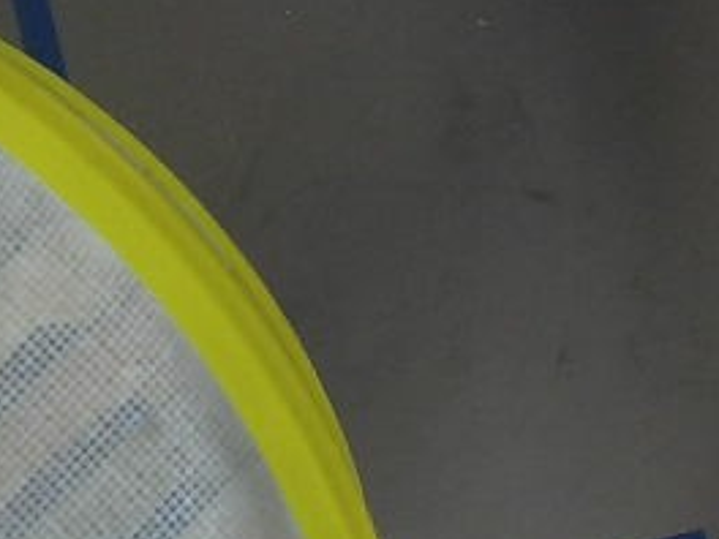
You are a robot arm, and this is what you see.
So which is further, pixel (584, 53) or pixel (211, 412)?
Pixel (584, 53) is the farther one.

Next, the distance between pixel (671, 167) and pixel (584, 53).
Looks like 1.7 in.

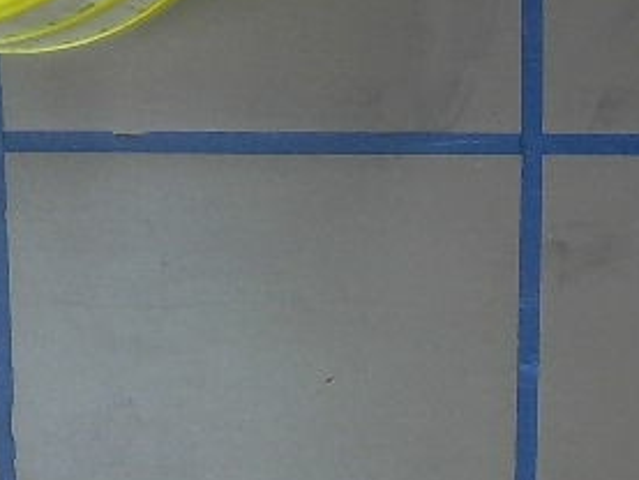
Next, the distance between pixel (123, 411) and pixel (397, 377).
Looks like 5.1 in.

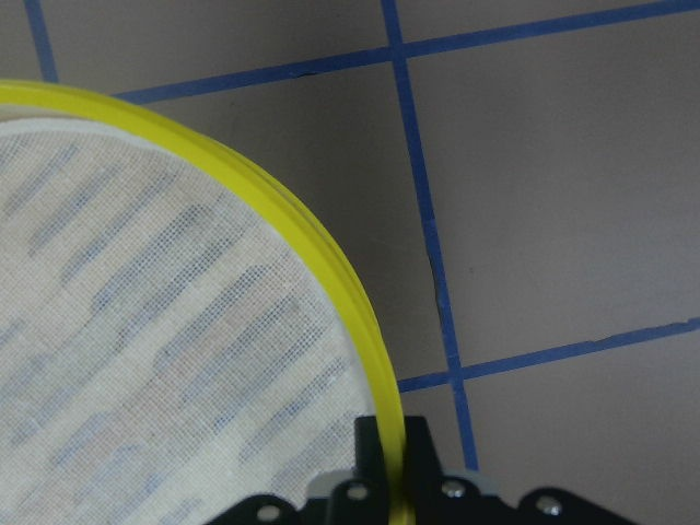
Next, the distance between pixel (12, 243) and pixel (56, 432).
Looks like 2.5 in.

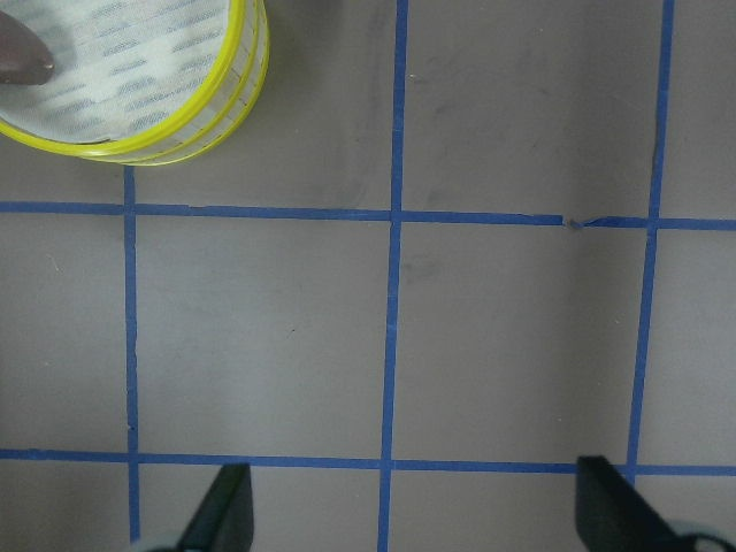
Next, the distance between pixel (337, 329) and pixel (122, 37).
Looks like 11.5 in.

